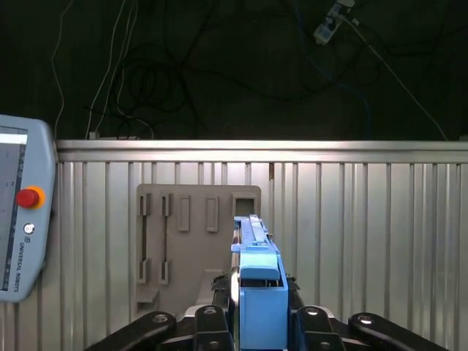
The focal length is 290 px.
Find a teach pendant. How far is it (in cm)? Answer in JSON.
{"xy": [18, 220], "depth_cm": 45.4}
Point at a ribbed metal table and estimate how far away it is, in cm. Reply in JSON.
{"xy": [365, 220], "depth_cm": 48.9}
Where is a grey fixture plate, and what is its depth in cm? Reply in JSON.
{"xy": [183, 249], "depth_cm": 48.2}
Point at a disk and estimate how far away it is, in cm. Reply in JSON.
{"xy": [256, 267], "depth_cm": 12.6}
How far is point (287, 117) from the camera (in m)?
1.307
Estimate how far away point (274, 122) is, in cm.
131.0
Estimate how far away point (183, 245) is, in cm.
48.2
